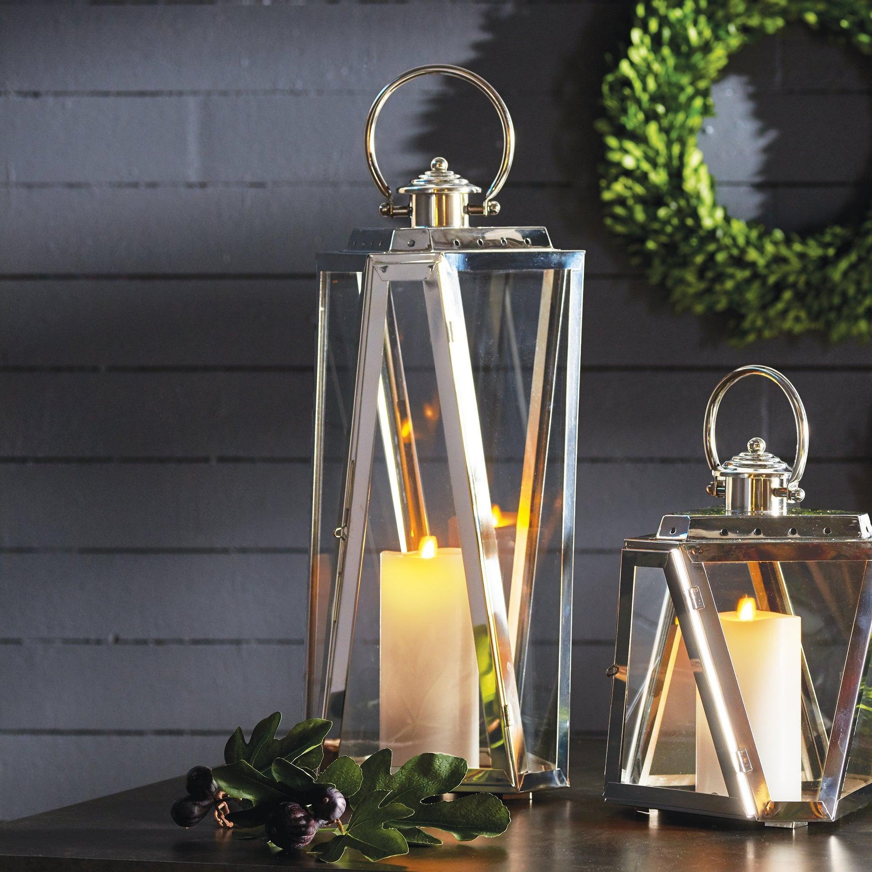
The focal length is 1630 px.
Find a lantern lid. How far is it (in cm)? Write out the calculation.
Location: (438, 180)
Edges: (437, 226), (446, 64)
Apparent size = sqrt((446 - 437)^2 + (226 - 64)^2) = 162 px
Physical size ≈ 13.0 cm
Depth = focal length * physical size / apparent size = 1630 * 13.0 / 162 = 130.8 cm
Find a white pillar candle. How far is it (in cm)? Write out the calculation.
Location: (426, 655)
Edges: (421, 541), (432, 751)
Apparent size = sqrt((432 - 421)^2 + (751 - 541)^2) = 210 px
Physical size ≈ 16.1 cm
Depth = focal length * physical size / apparent size = 1630 * 16.1 / 210 = 125.0 cm
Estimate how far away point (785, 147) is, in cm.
164.3
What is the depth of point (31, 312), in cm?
168.6
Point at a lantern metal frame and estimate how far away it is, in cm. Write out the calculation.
Location: (463, 462)
Edges: (437, 231), (481, 789)
Apparent size = sqrt((481 - 437)^2 + (789 - 231)^2) = 560 px
Physical size ≈ 43.2 cm
Depth = focal length * physical size / apparent size = 1630 * 43.2 / 560 = 125.7 cm
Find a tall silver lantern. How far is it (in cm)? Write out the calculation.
Location: (447, 480)
Edges: (442, 66), (468, 788)
Apparent size = sqrt((468 - 442)^2 + (788 - 66)^2) = 722 px
Physical size ≈ 56.0 cm
Depth = focal length * physical size / apparent size = 1630 * 56.0 / 722 = 126.4 cm
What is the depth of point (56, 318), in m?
1.686
